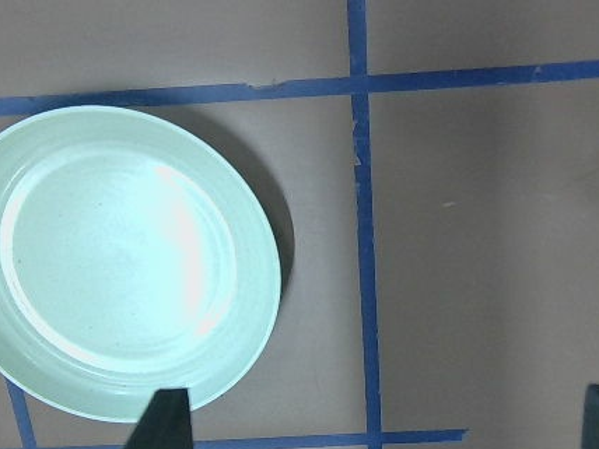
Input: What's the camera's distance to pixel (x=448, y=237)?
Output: approximately 0.392 metres
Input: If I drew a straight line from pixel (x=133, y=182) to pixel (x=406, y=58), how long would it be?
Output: approximately 0.172 metres
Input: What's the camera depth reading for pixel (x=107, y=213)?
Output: approximately 0.397 metres
